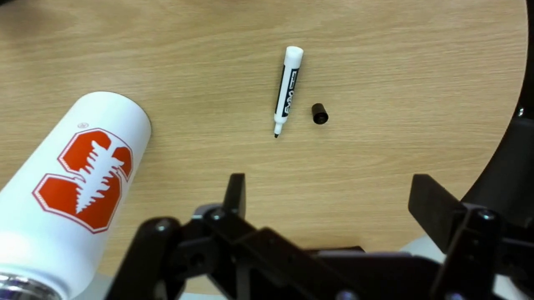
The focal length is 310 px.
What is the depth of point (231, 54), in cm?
33.6
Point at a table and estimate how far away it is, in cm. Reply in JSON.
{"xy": [417, 83], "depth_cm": 37.2}
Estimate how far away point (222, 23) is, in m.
0.315
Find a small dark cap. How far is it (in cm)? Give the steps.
Position in the image: (319, 113)
Edge pixels: (317, 103), (322, 124)
Apparent size = sqrt((322 - 317)^2 + (124 - 103)^2) = 22 px
Physical size ≈ 2.8 cm
Distance = focal length * physical size / apparent size = 310 * 2.8 / 22 = 39.5 cm
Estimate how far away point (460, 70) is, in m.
0.364
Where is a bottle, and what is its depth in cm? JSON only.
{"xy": [77, 188], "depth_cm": 24.3}
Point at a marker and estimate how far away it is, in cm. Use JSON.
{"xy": [288, 88], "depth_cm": 34.4}
